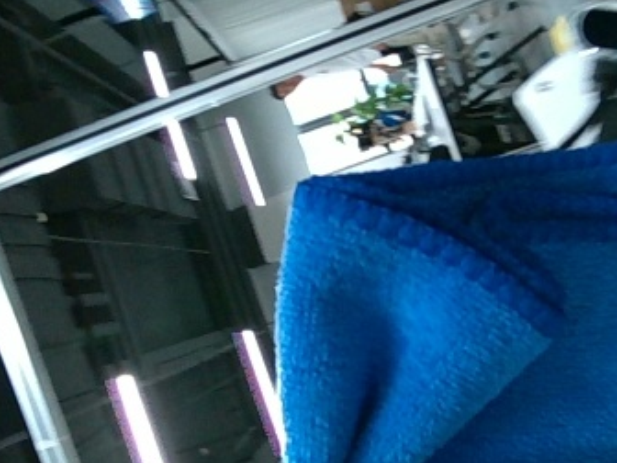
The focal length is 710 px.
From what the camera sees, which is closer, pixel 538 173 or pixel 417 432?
pixel 417 432

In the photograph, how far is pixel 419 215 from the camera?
0.136 meters

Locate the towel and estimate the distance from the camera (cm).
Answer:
(575, 390), 15.2 cm

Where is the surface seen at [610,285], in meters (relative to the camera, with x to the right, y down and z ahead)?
(0.067, 0.012, 0.151)

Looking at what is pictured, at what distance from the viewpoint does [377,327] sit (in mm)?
137

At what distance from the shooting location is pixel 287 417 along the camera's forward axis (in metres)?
0.138

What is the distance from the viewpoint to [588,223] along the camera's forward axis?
0.150 meters

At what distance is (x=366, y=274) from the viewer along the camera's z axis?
135 millimetres

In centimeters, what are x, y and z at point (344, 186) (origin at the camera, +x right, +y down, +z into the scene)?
(0.7, -0.9, 14.0)

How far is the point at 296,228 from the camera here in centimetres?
14.0

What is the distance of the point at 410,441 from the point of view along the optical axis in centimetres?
13.4

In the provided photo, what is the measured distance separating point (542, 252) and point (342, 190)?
4.7 cm

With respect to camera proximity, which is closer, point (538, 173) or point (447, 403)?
point (447, 403)

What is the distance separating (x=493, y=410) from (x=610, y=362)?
0.029 meters

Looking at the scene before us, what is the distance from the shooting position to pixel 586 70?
1.236 feet

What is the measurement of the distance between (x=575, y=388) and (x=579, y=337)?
0.039 ft

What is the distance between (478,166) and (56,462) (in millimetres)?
1408
